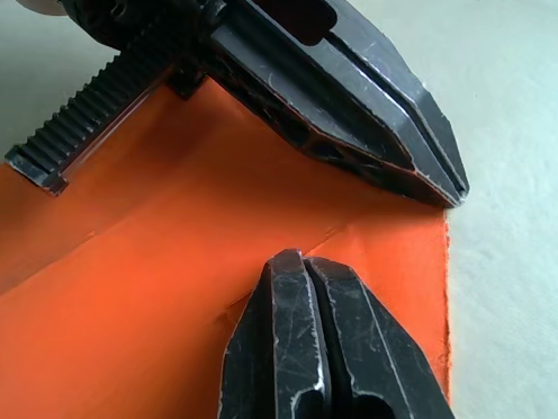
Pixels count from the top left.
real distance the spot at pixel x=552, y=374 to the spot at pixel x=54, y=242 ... 122 millimetres
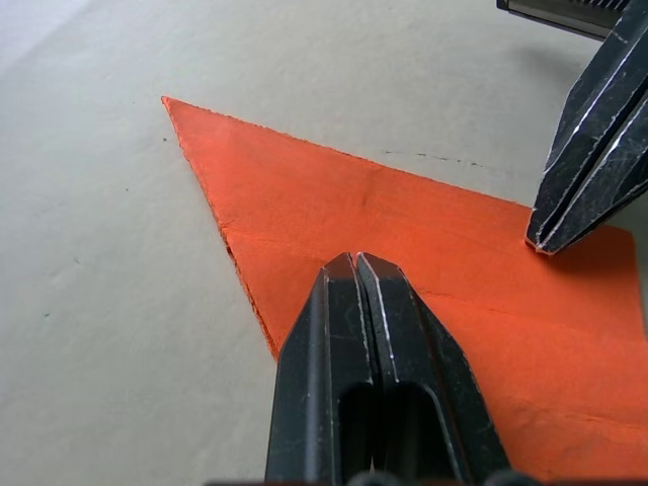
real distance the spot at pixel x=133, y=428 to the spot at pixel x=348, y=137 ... 98 millimetres
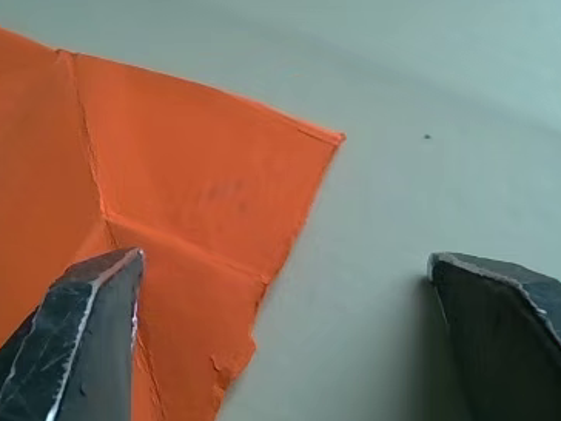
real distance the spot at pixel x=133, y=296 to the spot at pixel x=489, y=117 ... 78 millimetres
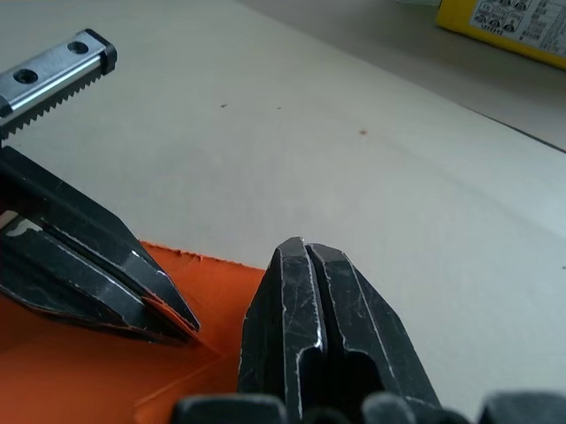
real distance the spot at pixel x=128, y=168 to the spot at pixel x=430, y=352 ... 140 millimetres
